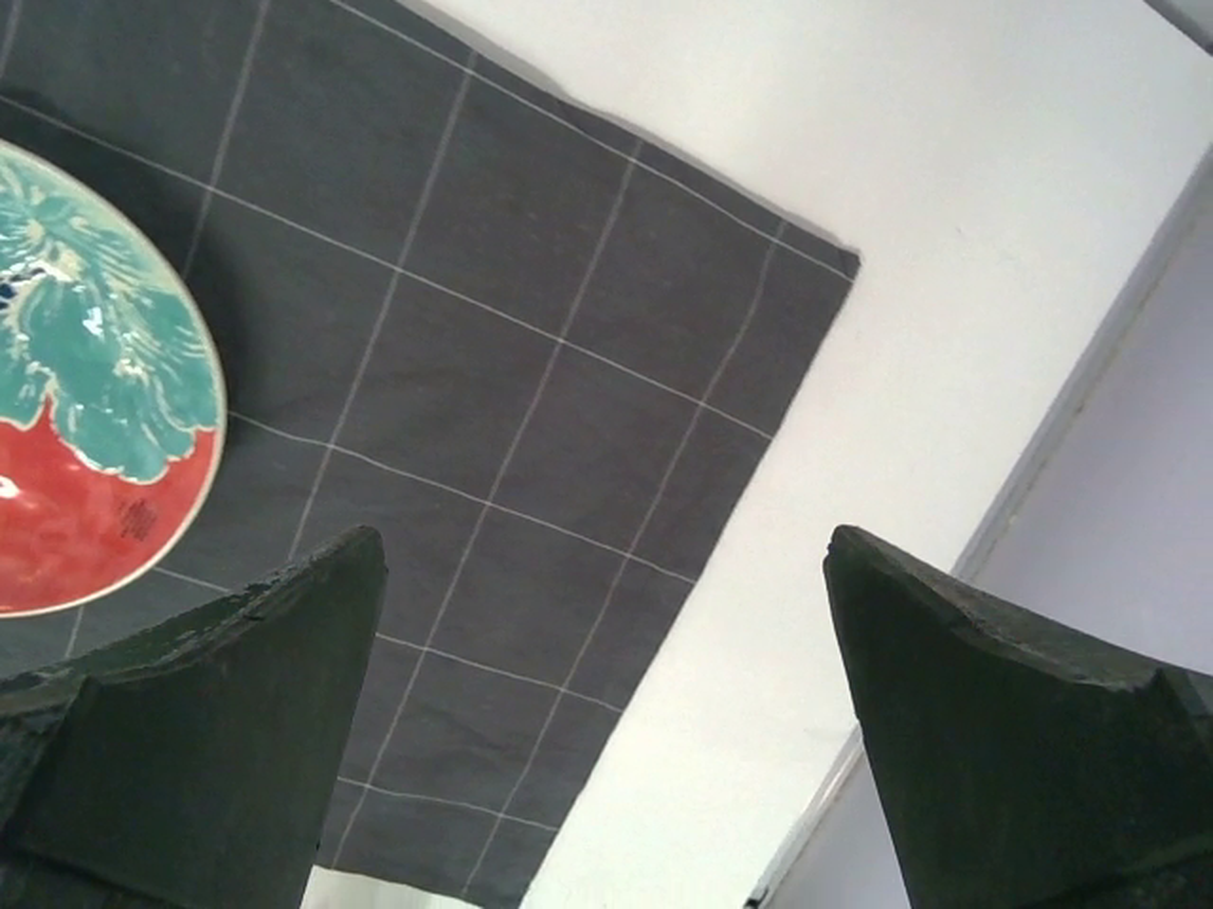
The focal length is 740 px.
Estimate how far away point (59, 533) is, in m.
0.351
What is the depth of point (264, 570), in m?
0.392
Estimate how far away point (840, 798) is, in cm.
53.1
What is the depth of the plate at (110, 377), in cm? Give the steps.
Real size ~ 17.8 cm
Opposite edges: (112, 207), (112, 589)
Apparent size = 589 - 207 = 382 px
Distance from the camera = focal length * real size / apparent size = 740 * 17.8 / 382 = 34.5 cm
